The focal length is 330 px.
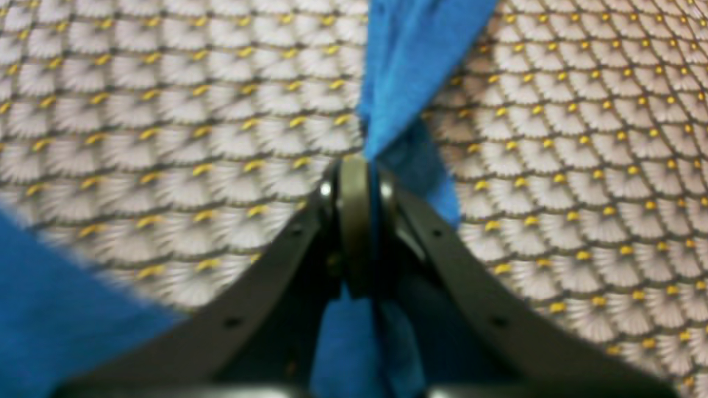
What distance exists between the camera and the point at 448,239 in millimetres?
80

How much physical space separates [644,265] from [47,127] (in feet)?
1.19

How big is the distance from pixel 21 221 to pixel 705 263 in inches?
15.78

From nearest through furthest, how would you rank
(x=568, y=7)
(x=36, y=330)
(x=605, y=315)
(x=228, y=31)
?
(x=36, y=330) < (x=605, y=315) < (x=228, y=31) < (x=568, y=7)

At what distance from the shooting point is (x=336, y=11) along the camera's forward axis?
0.24m

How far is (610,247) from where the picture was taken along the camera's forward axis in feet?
0.66

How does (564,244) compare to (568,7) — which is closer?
(564,244)

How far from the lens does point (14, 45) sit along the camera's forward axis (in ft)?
0.67

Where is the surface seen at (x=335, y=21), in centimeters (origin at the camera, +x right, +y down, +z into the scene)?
(-1.2, -12.2, 23.3)

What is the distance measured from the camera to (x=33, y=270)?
0.16 m

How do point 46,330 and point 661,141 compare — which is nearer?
point 46,330

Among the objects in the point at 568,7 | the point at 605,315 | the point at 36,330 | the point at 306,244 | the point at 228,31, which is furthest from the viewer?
the point at 568,7

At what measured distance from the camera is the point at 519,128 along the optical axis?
22.1 centimetres

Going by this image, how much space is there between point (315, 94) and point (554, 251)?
17.7 centimetres

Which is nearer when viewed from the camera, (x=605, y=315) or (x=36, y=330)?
(x=36, y=330)

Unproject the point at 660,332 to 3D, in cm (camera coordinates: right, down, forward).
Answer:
(18.5, 8.0, 18.9)

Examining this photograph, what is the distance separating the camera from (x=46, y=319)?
0.15m

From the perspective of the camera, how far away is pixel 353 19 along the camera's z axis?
235 mm

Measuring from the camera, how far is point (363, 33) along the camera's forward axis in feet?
0.76

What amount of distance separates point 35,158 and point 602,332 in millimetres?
333

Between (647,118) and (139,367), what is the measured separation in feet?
1.04

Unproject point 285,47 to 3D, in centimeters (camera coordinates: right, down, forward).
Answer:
(-4.5, -9.9, 22.4)

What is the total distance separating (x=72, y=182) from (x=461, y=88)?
0.24m
